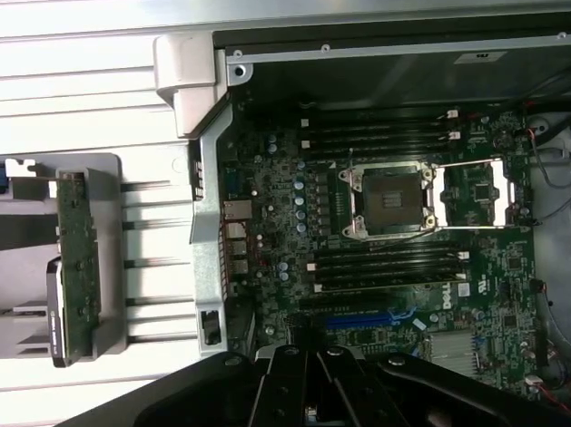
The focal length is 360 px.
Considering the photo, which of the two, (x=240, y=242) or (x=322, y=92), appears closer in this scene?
(x=322, y=92)

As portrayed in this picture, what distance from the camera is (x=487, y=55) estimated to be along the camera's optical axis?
0.795 feet

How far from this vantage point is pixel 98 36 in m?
0.367

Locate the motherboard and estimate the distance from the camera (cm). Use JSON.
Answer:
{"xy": [269, 204], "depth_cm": 35.3}

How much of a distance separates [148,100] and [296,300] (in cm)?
25.5

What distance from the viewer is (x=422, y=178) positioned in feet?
1.155

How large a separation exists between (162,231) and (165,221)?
11 millimetres

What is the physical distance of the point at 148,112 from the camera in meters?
0.368

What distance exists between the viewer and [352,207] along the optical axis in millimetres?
350

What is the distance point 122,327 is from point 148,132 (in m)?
0.203

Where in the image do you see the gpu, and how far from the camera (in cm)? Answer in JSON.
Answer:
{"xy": [77, 257], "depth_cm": 30.8}

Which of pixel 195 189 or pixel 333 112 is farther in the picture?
pixel 333 112

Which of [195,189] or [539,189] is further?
[539,189]

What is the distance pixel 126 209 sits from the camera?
370mm

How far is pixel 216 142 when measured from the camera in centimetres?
21.9

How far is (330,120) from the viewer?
0.348 metres

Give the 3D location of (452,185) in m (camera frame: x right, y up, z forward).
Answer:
(0.167, 0.028, 0.356)

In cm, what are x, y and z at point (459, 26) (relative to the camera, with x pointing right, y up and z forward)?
(10.0, 10.8, 20.4)

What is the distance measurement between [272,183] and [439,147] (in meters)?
0.169
